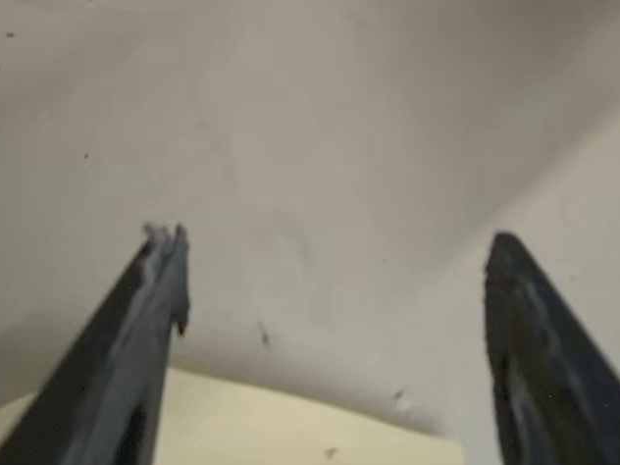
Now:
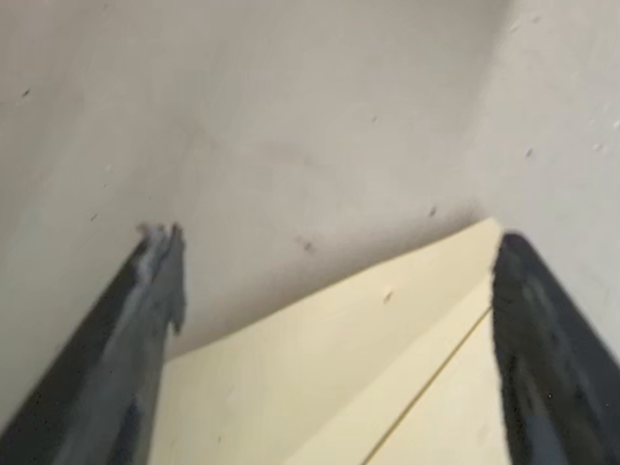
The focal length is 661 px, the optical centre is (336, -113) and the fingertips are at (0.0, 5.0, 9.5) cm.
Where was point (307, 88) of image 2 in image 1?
[337, 182]
